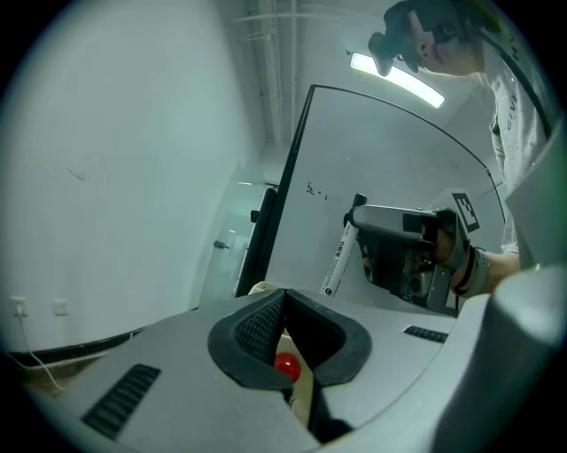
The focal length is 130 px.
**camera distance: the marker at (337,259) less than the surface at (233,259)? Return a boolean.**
True

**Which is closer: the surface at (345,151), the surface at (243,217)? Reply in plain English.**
Should be the surface at (345,151).

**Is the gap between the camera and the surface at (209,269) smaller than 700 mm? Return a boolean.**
False

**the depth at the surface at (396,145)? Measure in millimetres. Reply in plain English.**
I'd estimate 307 mm.

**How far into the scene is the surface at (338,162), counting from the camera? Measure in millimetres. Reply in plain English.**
283 mm or so.

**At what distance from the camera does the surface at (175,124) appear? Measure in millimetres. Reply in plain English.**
721 mm.

